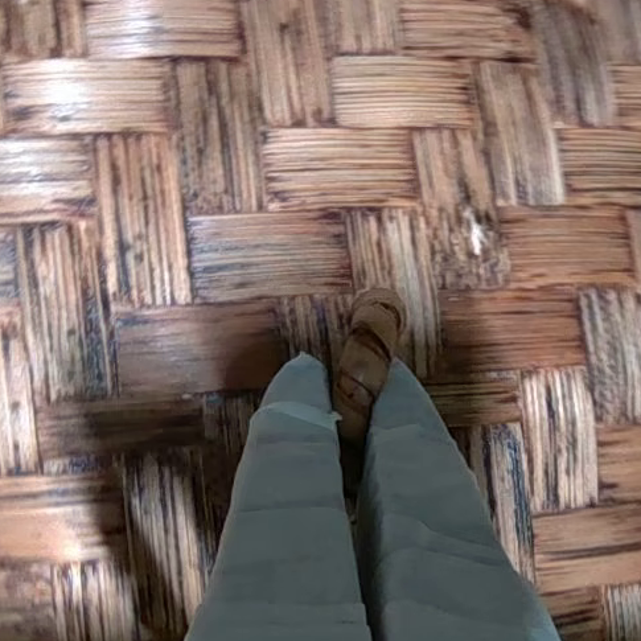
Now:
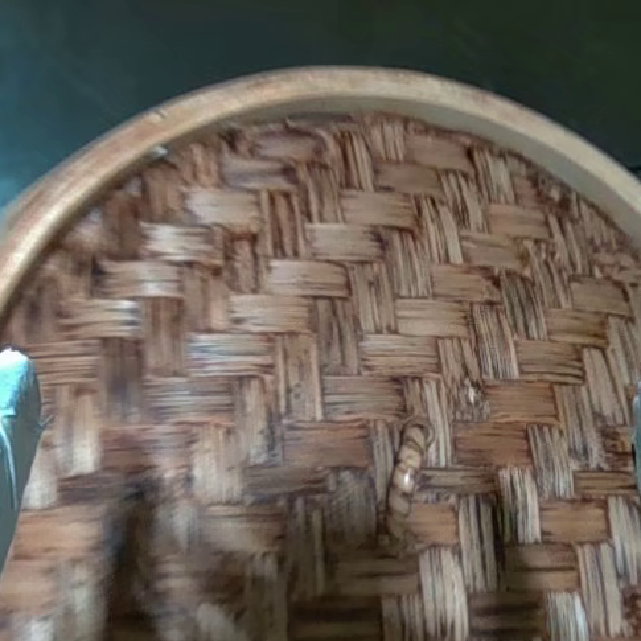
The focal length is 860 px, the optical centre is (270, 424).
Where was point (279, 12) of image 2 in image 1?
out of view
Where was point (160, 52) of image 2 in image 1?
out of view
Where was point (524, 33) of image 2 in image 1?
out of view
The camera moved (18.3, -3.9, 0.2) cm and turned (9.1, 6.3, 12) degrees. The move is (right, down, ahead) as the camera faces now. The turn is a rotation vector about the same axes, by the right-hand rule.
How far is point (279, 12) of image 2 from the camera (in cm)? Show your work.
Match in image 1: out of view, so can't triangulate
Estimated depth ≈ 45.1 cm
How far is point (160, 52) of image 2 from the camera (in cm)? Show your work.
Match in image 1: out of view, so can't triangulate
Estimated depth ≈ 43.4 cm
